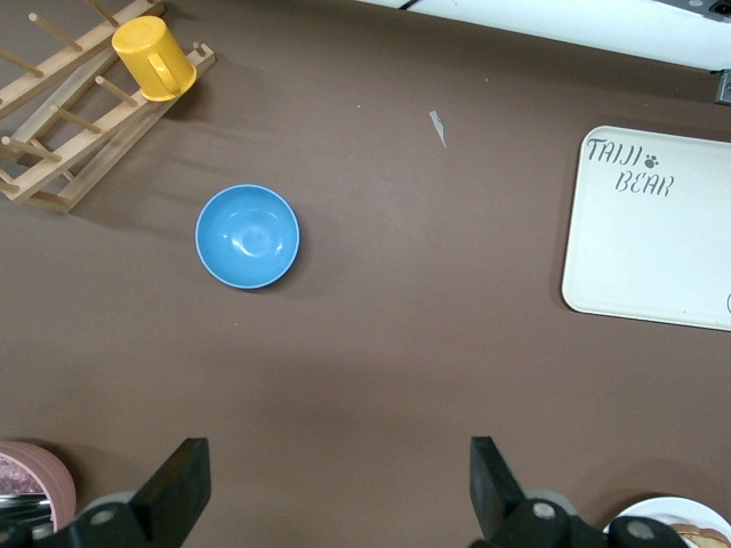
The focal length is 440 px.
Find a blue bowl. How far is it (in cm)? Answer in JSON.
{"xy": [247, 228], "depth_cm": 60.7}
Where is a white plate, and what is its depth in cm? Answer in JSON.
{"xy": [671, 510], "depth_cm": 62.0}
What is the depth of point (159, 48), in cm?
50.6
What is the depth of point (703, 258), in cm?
62.7
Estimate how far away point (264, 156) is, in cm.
62.0
